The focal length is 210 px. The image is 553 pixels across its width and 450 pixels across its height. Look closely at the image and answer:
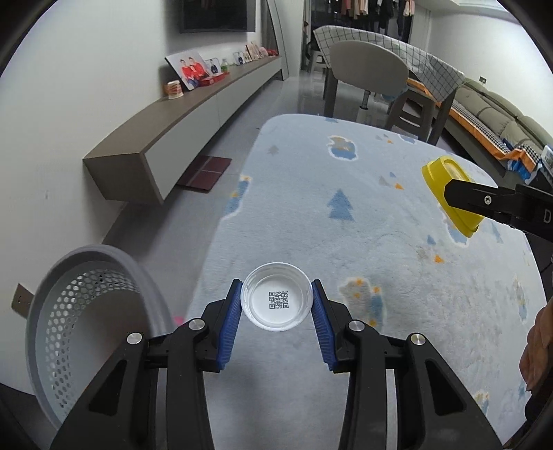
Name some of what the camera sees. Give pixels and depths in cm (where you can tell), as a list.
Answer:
- long low cabinet (165, 138): 54.0 cm
- round white lid (276, 300): 11.7 cm
- grey perforated basket (86, 311)
- yellow lid (437, 180): 11.8 cm
- chair (365, 76): 67.9 cm
- pale blue patterned rug (345, 242): 22.6 cm

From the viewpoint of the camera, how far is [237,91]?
1.026 meters

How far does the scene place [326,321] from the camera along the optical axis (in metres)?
0.083

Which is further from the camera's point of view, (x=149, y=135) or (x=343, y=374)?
(x=149, y=135)

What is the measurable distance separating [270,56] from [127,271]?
2731 millimetres

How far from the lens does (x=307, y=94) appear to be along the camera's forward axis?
2002mm

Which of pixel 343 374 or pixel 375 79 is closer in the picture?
pixel 343 374

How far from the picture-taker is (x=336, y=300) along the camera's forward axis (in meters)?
0.186

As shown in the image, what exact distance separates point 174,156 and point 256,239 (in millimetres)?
566

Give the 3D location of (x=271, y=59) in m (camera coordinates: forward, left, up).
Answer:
(1.671, 0.054, 1.782)

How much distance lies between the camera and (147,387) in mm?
49

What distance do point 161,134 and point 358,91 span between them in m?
3.041

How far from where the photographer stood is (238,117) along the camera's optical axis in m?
1.445

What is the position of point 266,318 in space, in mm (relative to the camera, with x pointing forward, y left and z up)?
(110, 6, -48)

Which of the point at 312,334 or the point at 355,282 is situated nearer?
the point at 312,334

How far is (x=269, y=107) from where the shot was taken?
5.305 ft

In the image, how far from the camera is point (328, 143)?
35.8cm

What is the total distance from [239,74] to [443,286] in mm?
1425
